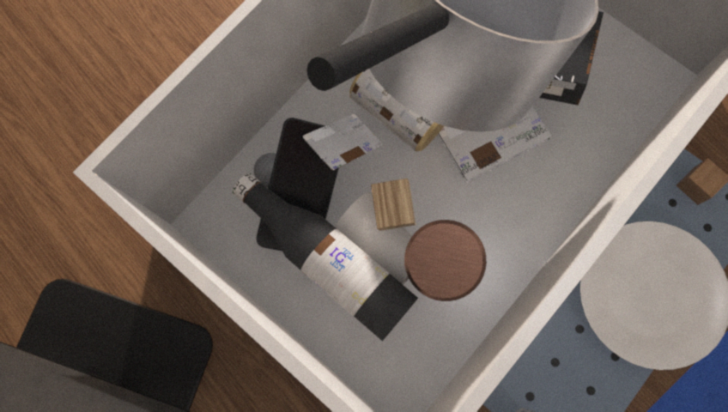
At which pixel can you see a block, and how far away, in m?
(393, 204), 0.680 m

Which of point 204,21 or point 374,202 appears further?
point 204,21

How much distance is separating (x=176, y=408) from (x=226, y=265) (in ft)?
0.62

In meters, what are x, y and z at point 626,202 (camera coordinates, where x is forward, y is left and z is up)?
(0.548, -0.226, 0.003)

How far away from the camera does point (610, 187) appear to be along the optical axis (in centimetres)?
72.9

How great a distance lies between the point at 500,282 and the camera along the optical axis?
75.0cm

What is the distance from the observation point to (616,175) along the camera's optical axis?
0.77 metres

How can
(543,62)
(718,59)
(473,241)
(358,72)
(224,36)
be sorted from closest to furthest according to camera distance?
1. (358,72)
2. (543,62)
3. (224,36)
4. (473,241)
5. (718,59)

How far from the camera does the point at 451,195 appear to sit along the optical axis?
0.78m

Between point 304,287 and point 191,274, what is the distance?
22.9cm

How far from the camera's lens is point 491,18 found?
0.71 m

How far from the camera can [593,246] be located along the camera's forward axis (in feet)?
1.77

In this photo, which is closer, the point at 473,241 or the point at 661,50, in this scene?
the point at 473,241

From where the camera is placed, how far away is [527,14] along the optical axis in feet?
2.24

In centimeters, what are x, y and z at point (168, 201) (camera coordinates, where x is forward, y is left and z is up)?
(73.5, 22.6, 0.5)

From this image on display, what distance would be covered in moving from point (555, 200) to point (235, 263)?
15.53 inches

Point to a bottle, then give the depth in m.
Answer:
(330, 259), 0.661 m

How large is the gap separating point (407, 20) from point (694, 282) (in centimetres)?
49.5

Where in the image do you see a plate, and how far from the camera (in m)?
[657, 296], 0.738 m

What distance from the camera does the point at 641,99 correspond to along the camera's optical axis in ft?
2.63

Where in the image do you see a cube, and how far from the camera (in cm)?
(703,181), 74.0 cm
